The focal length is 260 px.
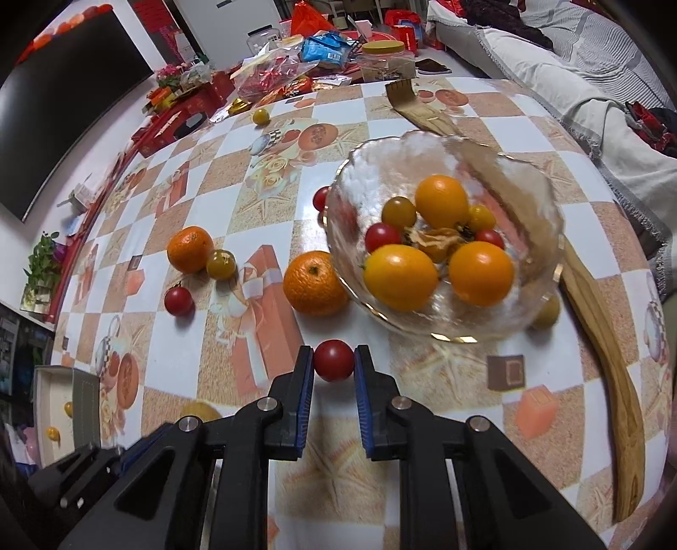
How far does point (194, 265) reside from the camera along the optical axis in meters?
0.18

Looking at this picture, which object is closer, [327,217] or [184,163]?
[327,217]

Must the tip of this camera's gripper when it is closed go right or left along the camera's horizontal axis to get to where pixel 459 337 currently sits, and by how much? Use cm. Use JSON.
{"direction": "right", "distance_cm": 4.5}

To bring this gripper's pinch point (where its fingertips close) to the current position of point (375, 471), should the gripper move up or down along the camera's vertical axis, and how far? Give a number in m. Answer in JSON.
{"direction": "down", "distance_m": 0.058}

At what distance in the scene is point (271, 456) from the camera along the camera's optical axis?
6.7 cm

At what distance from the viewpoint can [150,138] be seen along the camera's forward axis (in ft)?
4.46

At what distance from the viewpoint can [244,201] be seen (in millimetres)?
218

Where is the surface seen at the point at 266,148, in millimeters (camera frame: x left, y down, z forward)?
(73, -155, 250)

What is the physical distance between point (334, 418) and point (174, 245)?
6.62 inches

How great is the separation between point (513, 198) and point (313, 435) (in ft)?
0.60

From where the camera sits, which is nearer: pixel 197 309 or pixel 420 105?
pixel 197 309

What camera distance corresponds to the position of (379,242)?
5.47 inches

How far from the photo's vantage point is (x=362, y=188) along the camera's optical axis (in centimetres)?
14.8

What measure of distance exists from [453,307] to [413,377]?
4.4 centimetres

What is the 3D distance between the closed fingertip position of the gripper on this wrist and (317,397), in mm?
25

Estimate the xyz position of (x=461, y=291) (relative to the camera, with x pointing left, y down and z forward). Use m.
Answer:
(-0.064, 0.001, 0.118)

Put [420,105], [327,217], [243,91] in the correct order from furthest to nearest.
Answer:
[243,91] > [420,105] > [327,217]

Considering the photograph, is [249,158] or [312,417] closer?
[312,417]

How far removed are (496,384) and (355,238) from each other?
11.6cm

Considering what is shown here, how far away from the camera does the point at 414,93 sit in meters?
0.25

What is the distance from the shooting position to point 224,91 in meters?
1.84

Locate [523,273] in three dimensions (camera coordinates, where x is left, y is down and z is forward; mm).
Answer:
(-110, -9, 120)

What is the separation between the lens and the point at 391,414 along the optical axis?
0.07 metres

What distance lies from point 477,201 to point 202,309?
8.36 inches

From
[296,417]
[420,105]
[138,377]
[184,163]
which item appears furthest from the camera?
[184,163]

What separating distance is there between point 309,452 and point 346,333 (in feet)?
0.23

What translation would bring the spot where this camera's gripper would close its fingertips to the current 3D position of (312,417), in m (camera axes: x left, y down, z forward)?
(0.012, 0.034, 0.001)
